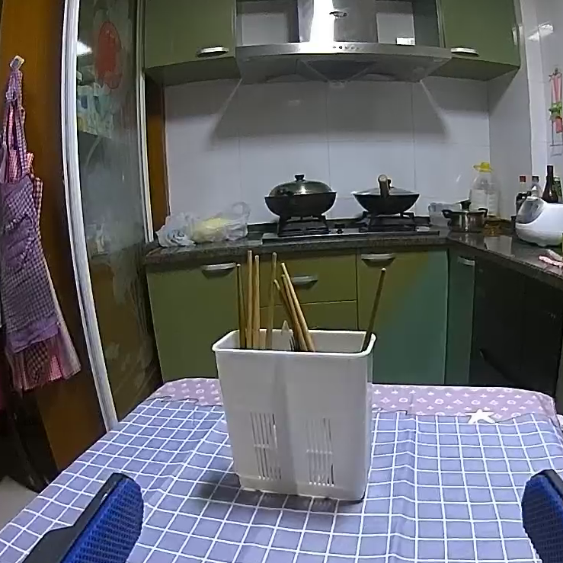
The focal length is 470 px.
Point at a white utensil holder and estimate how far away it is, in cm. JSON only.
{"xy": [299, 413], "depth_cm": 42.4}
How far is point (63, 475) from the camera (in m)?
0.49
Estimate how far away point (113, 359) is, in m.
1.50
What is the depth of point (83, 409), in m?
1.44
